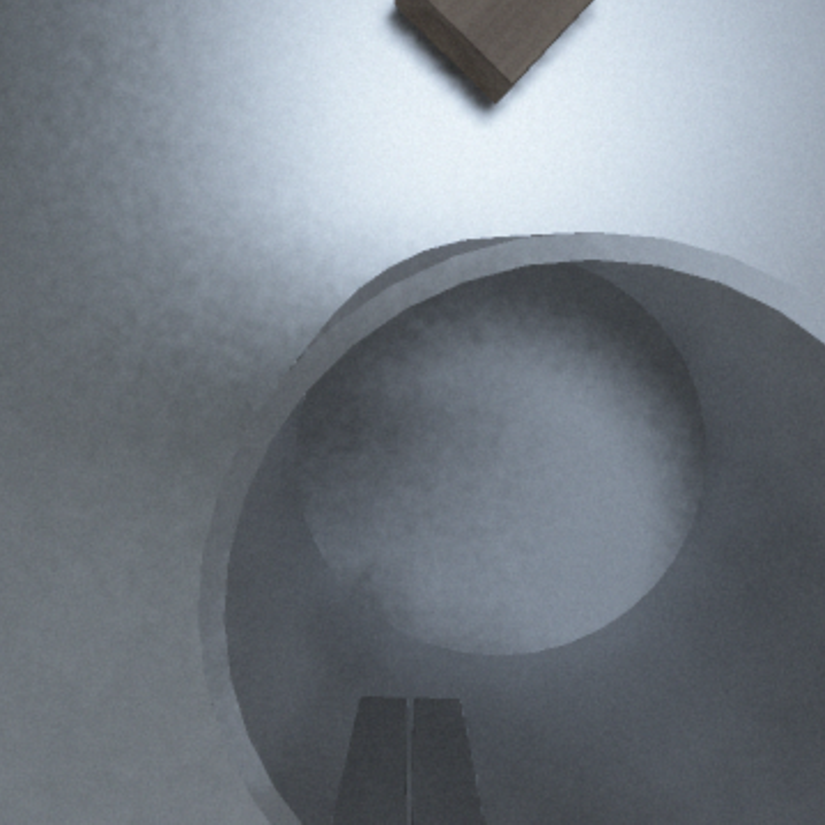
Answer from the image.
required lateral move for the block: right
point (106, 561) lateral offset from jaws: 0.063 m left
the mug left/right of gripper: right
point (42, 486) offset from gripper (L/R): 0.076 m left
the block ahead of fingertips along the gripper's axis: 0.072 m
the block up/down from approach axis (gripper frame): 0.094 m up
